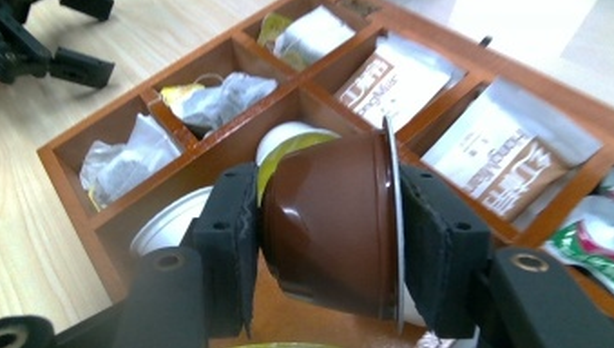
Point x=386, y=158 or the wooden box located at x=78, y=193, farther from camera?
The wooden box located at x=78, y=193.
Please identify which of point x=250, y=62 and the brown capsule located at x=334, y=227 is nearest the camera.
The brown capsule located at x=334, y=227.
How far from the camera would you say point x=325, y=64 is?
Roughly 0.212 m.
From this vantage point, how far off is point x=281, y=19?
Roughly 0.247 m.
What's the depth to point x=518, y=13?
Roughly 0.284 m.
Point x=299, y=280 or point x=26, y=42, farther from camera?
Point x=26, y=42.
